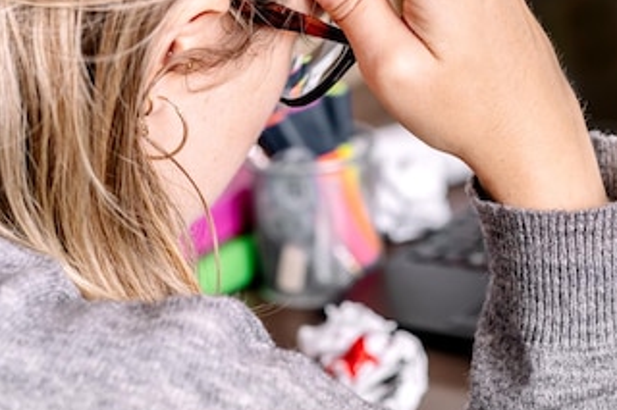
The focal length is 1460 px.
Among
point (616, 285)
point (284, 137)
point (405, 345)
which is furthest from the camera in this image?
point (284, 137)

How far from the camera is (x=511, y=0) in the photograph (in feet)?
2.60

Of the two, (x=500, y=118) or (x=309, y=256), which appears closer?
(x=500, y=118)

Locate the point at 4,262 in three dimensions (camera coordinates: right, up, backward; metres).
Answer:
(-0.13, -0.03, -0.65)

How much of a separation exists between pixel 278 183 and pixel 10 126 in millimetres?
606

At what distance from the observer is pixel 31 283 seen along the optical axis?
0.64 meters

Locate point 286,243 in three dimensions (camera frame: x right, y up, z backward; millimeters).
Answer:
(-19, -33, -1251)

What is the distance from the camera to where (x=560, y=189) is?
0.79 m

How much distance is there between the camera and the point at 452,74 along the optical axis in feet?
2.56

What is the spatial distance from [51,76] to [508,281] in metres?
0.27

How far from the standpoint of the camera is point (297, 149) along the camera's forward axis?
1283 millimetres

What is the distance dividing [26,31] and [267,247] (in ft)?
2.09

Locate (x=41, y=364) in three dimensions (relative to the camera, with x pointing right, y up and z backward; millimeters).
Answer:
(-108, -65, -596)

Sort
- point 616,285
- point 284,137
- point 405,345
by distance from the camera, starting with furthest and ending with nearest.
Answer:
1. point 284,137
2. point 405,345
3. point 616,285

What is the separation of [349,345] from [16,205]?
0.45 meters

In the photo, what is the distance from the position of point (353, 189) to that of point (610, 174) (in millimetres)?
452

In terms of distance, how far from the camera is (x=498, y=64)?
78 centimetres

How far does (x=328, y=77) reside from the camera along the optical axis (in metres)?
0.83

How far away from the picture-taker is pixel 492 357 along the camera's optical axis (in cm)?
81

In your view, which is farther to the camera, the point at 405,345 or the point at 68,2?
the point at 405,345

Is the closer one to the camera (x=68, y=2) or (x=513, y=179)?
(x=68, y=2)

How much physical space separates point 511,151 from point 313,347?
356mm

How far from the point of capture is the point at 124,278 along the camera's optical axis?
715 mm
